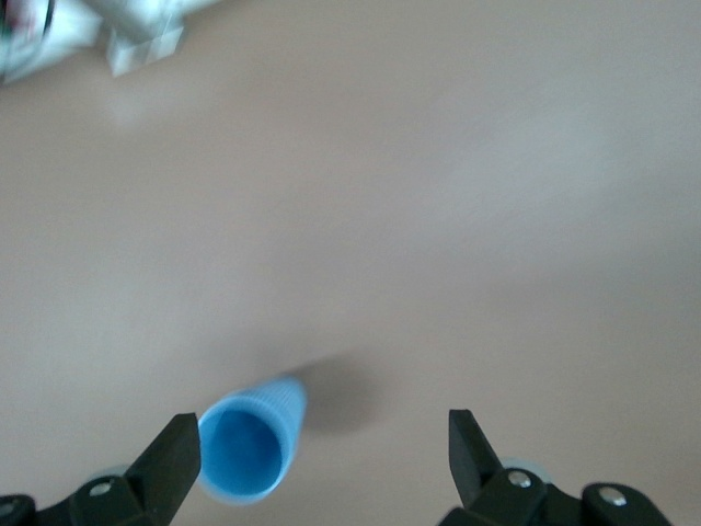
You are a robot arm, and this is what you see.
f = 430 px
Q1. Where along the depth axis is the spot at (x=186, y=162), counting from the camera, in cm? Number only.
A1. 47.0

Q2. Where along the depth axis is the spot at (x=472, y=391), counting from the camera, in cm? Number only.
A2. 45.0

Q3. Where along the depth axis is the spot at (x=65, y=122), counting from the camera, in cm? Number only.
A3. 48.1

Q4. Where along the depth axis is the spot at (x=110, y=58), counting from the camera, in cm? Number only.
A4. 47.4

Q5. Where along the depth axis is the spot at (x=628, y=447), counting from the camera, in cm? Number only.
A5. 43.8

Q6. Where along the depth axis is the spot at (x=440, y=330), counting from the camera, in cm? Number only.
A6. 45.1

